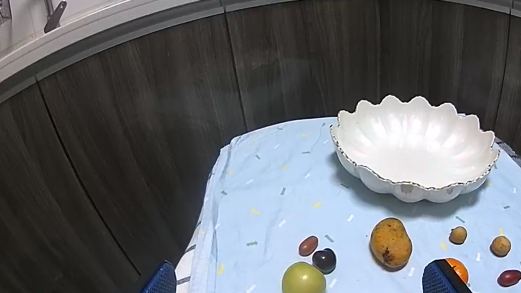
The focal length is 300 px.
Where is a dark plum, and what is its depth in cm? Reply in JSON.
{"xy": [325, 259], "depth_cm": 34.2}
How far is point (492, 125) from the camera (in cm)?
60.1
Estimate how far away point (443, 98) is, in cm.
69.6
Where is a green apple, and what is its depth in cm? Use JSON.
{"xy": [304, 284], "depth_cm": 29.5}
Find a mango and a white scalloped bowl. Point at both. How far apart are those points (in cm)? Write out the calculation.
Mango: at (391, 242), depth ≈ 33.4 cm
White scalloped bowl: at (415, 149), depth ≈ 53.4 cm
Difference in the image plane ≈ 16.9 cm
Depth difference = 53.4 - 33.4 = 20.0 cm
Total distance = √(difference in the image plane² + depth difference²) = √(16.9² + 20.0²) = 26.2 cm
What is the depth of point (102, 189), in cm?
55.3
